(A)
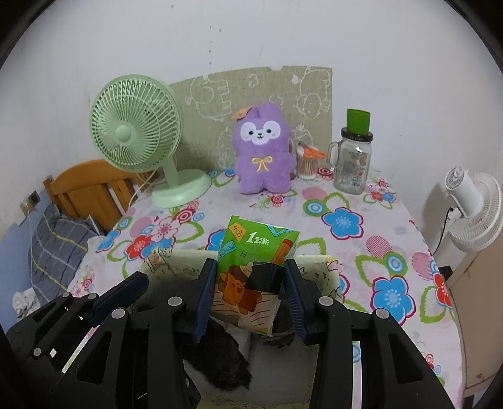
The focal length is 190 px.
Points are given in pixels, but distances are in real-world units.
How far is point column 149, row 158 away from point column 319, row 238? 0.354 meters
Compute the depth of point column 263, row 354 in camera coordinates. 0.175 meters
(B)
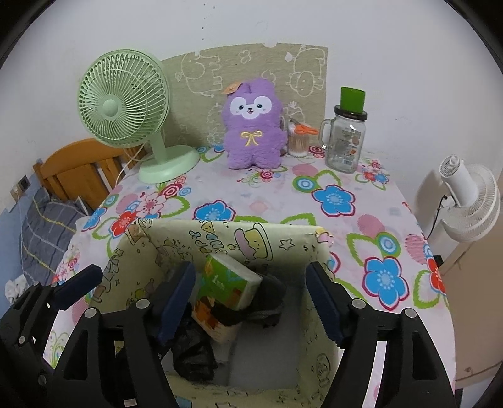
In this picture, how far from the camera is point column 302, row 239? 0.167 meters
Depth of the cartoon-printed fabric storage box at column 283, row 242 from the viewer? 0.170 meters
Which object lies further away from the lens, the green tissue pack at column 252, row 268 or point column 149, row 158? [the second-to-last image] point column 149, row 158
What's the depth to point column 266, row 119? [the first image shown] 0.407 meters
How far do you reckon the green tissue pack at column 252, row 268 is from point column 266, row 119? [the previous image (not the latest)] 0.388 meters
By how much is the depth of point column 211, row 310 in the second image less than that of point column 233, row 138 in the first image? 0.280 meters
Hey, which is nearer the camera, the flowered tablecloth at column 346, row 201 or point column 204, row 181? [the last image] the flowered tablecloth at column 346, row 201
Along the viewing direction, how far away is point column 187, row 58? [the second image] 0.353 meters
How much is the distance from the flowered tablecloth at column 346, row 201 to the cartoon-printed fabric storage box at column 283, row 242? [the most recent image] 0.218 meters
